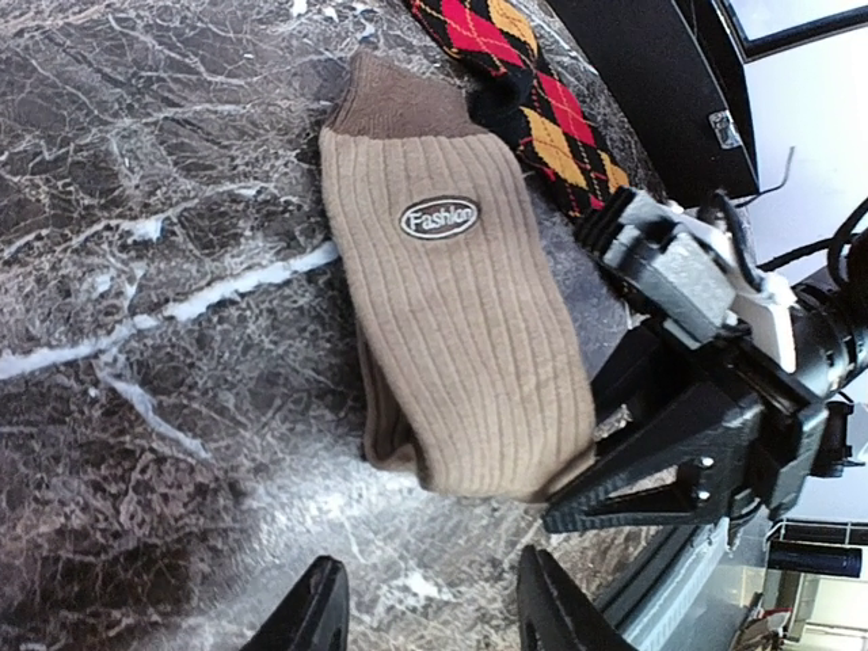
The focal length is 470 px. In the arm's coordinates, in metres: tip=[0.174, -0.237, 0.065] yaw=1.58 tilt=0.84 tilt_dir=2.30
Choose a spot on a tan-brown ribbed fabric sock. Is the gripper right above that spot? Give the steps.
Tan-brown ribbed fabric sock: pixel (480, 406)
Where the gripper would land: (318, 515)
Gap right in the image ≈ 0.041 m
Gap up in the image ≈ 0.035 m
Image right, in the arm's axes = (cos(yaw), sin(yaw)) = (cos(1.58), sin(1.58)) = (-0.009, 1.000)
Image up, in the arm's axes = (-sin(yaw), cos(yaw)) = (-1.000, -0.009)
Move = gap right * image right + gap up * image up = 0.041 * (-0.009, 1.000) + 0.035 * (-1.000, -0.009) = (-0.035, 0.041) m
Target = tip + move = (0.174, -0.237) + (-0.035, 0.041) = (0.139, -0.196) m
Length of the move = sqrt((-0.035)^2 + 0.041^2) = 0.054 m
Lined up (within 0.02 m)? 0.054 >= 0.02, so no
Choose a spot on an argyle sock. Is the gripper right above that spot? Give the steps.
Argyle sock: pixel (517, 68)
Where the gripper would land: (318, 515)
Gap right in the image ≈ 0.080 m
Gap up in the image ≈ 0.177 m
Image right, in the arm's axes = (cos(yaw), sin(yaw)) = (cos(1.58), sin(1.58)) = (-0.009, 1.000)
Image up, in the arm's axes = (-sin(yaw), cos(yaw)) = (-1.000, -0.009)
Move = gap right * image right + gap up * image up = 0.080 * (-0.009, 1.000) + 0.177 * (-1.000, -0.009) = (-0.178, 0.078) m
Target = tip + move = (0.174, -0.237) + (-0.178, 0.078) = (-0.004, -0.159) m
Length of the move = sqrt((-0.178)^2 + 0.078^2) = 0.194 m
Lined up (within 0.02 m)? 0.194 >= 0.02, so no
